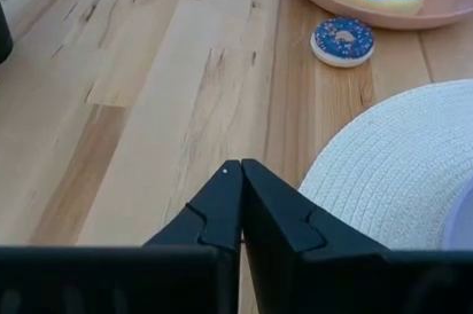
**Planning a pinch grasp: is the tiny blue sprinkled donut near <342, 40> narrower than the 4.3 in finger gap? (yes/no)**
yes

